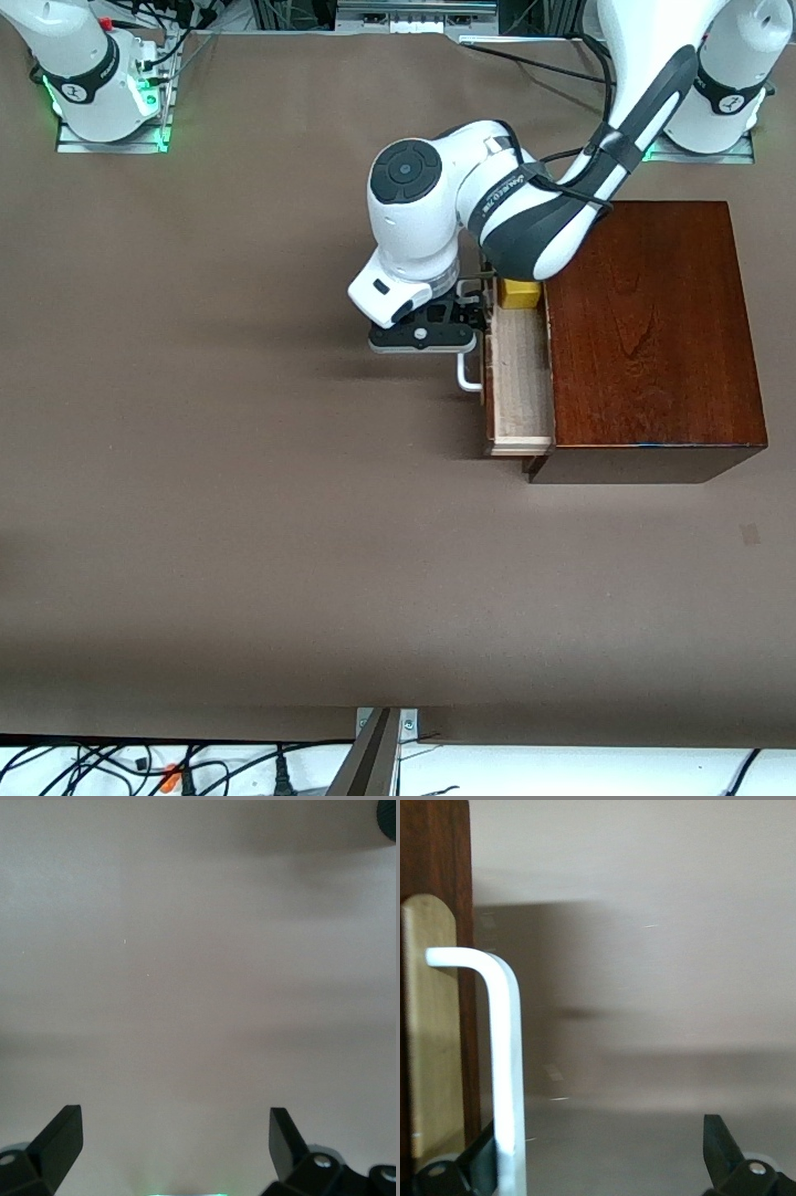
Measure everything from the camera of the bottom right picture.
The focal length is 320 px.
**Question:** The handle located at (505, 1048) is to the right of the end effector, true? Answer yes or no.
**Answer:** no

